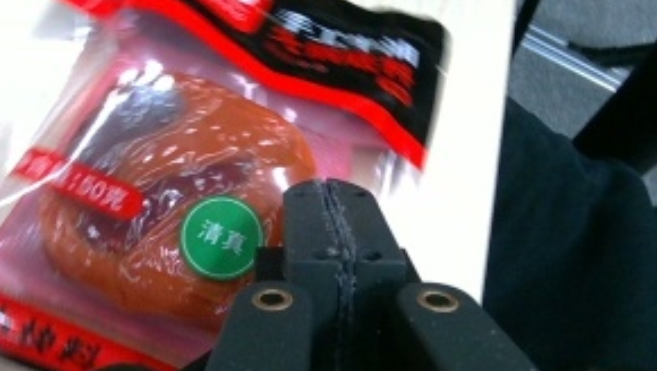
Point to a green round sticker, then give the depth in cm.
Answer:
(220, 236), 10.5 cm

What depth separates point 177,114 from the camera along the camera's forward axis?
0.377 ft

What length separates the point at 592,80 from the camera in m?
1.305

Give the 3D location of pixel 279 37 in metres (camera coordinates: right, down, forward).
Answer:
(-0.014, -0.042, 0.138)

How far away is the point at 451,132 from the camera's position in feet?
0.552

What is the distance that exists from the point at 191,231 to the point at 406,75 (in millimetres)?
83

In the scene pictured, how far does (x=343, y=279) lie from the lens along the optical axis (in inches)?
2.93

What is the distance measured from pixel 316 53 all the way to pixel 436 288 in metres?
0.087

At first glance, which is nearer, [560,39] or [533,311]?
[533,311]

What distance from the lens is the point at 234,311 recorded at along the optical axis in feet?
0.218

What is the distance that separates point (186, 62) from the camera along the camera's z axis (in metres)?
0.125

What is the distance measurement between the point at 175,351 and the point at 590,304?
16.5 centimetres

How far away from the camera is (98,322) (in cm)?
10.2

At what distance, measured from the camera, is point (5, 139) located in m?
0.118

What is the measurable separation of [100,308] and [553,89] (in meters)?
1.314

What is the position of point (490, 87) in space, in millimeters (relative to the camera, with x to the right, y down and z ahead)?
(58, -36, 184)

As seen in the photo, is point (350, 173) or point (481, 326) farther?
point (350, 173)

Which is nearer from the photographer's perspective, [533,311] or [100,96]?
[100,96]
